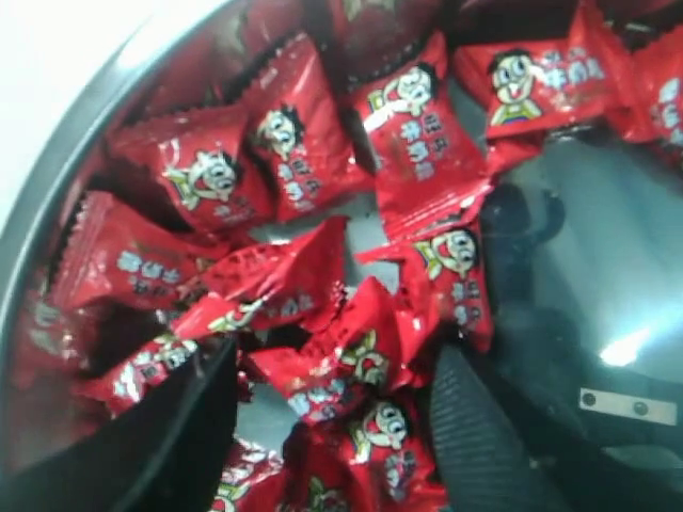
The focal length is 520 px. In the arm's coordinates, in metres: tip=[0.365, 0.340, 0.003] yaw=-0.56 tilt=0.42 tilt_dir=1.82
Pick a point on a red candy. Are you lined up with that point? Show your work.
Red candy: at (430, 165)
Where the gripper would land: (337, 373)
Offset right in the image ~ 0.019 m
Offset up in the image ~ 0.047 m
Image right, in the arm's axes = (cos(yaw), sin(yaw)) = (cos(-0.56), sin(-0.56)) = (0.847, -0.531)
Image up, in the arm's axes = (-sin(yaw), cos(yaw)) = (0.531, 0.847)
Move = offset right * image right + offset up * image up = 0.019 * (0.847, -0.531) + 0.047 * (0.531, 0.847) = (0.041, 0.030) m
Target = tip + move = (0.365, 0.340) + (0.041, 0.030) = (0.406, 0.370) m
Distance to move = sqrt(0.041**2 + 0.030**2) = 0.051 m
Lined up (within 0.02 m)? 0.051 >= 0.02, so no
